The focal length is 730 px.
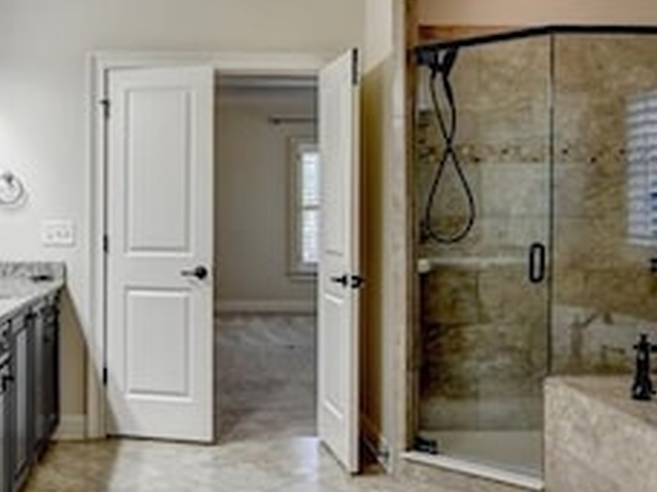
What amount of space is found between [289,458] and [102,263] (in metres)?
1.36

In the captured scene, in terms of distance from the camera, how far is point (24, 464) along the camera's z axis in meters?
2.99

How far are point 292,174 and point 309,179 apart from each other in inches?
8.2

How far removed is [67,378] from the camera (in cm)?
376

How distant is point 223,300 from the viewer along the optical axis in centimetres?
825

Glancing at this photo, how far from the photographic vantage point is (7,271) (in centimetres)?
362

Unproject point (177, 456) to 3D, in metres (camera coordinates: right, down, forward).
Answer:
(-0.77, 1.02, 3.56)

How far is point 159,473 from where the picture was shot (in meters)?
3.33

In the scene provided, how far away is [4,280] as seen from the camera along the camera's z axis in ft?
11.8

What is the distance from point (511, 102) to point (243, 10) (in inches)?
56.9

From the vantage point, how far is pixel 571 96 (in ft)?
12.2

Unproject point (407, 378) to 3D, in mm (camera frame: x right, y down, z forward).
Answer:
(334, 608, 3504)

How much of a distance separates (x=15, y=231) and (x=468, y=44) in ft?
8.06

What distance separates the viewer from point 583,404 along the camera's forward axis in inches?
110

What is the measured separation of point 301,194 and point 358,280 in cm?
499

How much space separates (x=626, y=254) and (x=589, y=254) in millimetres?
185

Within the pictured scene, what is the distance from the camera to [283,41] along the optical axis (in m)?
3.82

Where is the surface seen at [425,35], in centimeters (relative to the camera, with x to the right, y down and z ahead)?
(47, -111, 390)
